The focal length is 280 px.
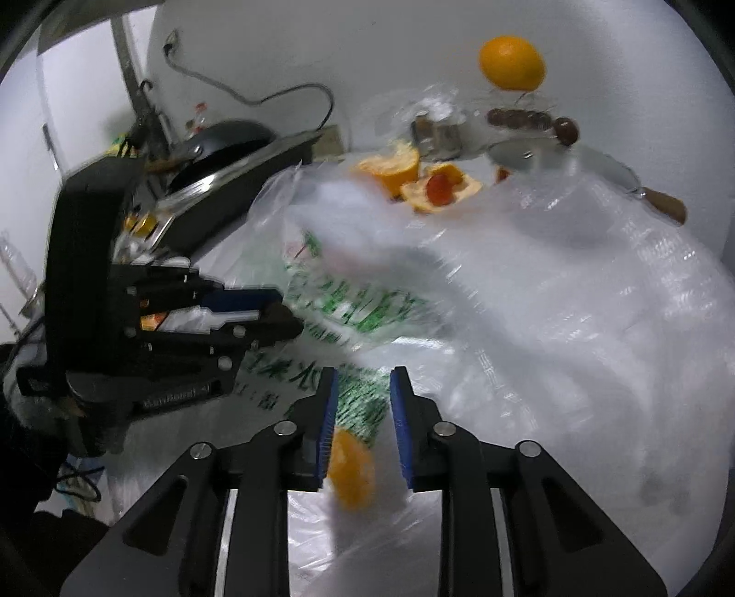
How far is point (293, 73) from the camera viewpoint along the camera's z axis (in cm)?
50.8

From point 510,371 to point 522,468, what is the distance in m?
0.098

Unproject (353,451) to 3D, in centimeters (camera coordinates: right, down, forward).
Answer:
(-0.5, 7.1, 11.9)

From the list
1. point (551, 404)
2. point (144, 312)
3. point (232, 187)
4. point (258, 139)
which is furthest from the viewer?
point (258, 139)

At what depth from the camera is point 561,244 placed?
0.211m

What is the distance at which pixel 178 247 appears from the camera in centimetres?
35.7

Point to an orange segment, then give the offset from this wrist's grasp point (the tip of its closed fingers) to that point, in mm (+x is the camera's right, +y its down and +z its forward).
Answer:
[352,467], offset (-6, 40, -17)

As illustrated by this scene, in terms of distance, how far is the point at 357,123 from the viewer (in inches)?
21.71

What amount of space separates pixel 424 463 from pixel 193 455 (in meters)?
0.065

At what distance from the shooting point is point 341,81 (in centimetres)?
48.9

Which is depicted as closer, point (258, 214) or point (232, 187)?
point (258, 214)

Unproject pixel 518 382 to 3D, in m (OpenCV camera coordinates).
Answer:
(0.087, 0.047, 0.137)

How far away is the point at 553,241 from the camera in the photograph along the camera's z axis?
21.5cm

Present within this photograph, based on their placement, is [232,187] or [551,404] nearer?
[551,404]

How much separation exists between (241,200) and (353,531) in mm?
475

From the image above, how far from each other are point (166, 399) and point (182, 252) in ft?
1.189

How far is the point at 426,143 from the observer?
409 mm

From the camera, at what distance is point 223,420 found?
0.538 feet
